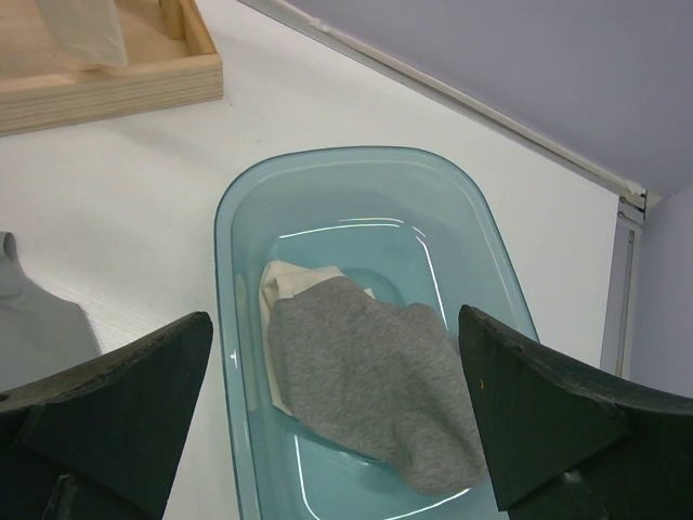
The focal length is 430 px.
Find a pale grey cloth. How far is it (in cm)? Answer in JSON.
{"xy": [369, 368], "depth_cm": 34.3}
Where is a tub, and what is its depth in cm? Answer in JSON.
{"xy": [397, 217], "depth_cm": 44.9}
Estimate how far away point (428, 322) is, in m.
0.355
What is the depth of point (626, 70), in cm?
50.2
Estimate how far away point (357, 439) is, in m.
0.348
